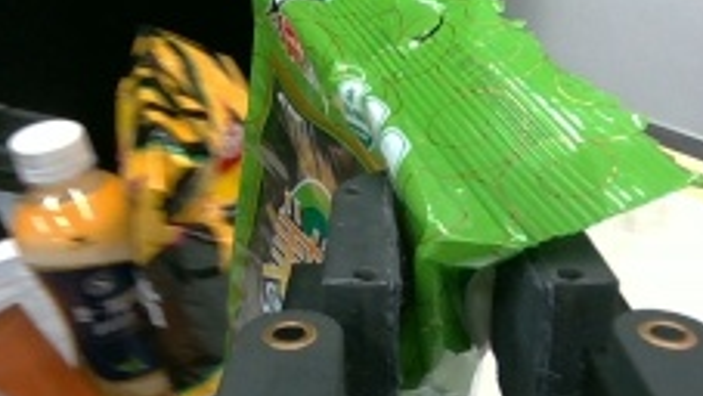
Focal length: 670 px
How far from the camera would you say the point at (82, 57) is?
1299 mm.
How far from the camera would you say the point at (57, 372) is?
382 mm.
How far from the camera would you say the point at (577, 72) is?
1705 mm.
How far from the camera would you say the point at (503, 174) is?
88 mm.
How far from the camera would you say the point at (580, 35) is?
1641 mm.
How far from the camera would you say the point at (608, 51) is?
1605 mm.
